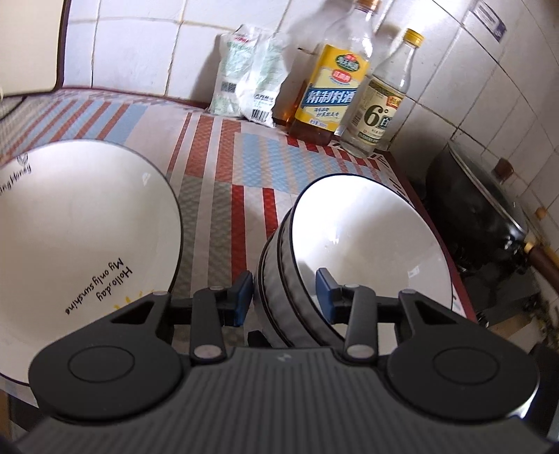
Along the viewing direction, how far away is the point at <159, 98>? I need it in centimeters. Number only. 35.8
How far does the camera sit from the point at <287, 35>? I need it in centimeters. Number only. 33.0
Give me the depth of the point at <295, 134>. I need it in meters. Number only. 0.396
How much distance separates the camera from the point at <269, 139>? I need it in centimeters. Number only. 36.3
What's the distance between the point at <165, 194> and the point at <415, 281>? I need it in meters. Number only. 0.186
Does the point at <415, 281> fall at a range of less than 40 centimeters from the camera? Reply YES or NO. YES.
